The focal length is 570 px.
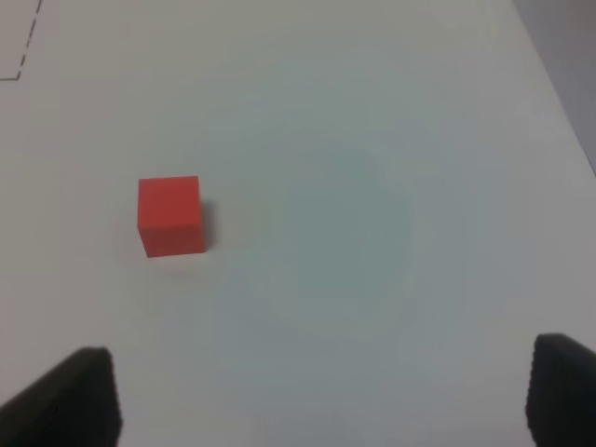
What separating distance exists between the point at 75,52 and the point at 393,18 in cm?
31.2

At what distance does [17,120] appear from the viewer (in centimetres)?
46.1

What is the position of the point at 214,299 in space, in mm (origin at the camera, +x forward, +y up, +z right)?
(383, -51, -58)

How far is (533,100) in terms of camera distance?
532 mm

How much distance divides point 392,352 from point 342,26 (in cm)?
34.7

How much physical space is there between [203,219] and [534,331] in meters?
0.245

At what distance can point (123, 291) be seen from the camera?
380 mm

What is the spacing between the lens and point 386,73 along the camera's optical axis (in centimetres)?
53.6

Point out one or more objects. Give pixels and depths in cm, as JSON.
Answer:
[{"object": "loose red cube", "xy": [169, 214], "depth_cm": 37.5}]

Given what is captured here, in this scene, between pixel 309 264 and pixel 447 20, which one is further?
pixel 447 20

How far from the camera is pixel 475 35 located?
1.912 feet

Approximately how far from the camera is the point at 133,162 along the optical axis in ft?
1.465

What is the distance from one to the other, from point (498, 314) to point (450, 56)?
28.0cm

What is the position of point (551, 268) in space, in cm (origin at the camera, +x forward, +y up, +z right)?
(42.2, -3.3, 18.5)

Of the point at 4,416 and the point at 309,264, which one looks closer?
the point at 4,416

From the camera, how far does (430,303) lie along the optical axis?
1.296ft

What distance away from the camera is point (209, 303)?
381 mm

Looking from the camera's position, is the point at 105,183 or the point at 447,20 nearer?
the point at 105,183
